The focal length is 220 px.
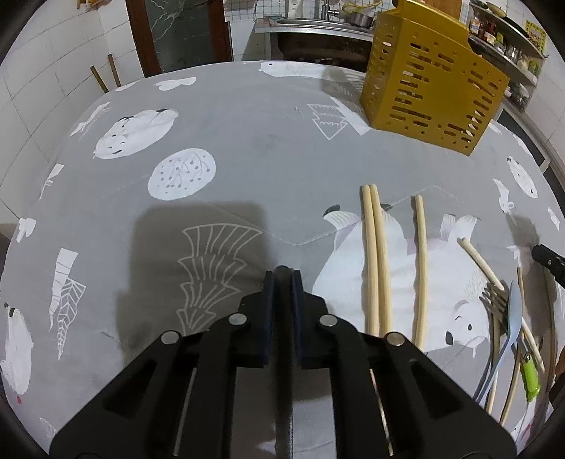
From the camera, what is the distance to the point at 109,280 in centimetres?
11.6

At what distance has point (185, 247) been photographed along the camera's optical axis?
0.435 ft

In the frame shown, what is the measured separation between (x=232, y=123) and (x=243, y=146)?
42 millimetres

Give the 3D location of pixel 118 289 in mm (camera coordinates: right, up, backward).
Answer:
(-112, -44, -114)

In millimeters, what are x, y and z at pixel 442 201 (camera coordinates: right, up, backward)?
(140, 21, -153)

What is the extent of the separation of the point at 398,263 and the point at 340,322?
0.08 meters

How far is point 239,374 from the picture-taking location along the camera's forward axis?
0.312 ft

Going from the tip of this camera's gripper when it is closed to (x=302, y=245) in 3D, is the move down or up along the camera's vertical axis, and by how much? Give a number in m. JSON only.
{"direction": "up", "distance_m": 0.023}

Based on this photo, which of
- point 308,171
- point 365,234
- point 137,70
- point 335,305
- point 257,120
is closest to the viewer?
point 335,305

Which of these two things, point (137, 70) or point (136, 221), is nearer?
point (136, 221)

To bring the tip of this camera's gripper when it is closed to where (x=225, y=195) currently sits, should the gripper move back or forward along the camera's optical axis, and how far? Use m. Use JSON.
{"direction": "forward", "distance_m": 0.023}

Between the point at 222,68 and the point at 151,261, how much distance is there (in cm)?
32.1

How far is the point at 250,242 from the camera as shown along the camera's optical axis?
13.5 centimetres

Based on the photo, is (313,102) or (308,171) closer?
(308,171)

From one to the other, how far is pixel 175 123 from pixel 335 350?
25.2 centimetres

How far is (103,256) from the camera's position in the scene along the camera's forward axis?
0.411 ft

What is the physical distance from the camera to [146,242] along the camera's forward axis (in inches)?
5.24

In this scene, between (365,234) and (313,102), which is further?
(313,102)

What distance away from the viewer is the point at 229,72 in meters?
0.27

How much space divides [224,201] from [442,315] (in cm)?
17.1

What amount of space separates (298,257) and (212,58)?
1541 mm

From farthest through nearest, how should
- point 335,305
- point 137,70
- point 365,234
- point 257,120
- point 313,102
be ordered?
1. point 137,70
2. point 313,102
3. point 257,120
4. point 365,234
5. point 335,305

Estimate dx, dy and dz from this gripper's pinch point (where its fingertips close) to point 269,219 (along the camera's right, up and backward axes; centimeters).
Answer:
(-0.8, 3.9, -1.3)

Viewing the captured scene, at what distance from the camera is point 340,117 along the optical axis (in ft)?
0.67

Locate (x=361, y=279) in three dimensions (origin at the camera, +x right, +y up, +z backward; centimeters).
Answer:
(4.8, -3.2, -12.3)

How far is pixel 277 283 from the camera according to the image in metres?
0.12

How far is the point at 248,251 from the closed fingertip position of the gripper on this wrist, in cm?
2.8
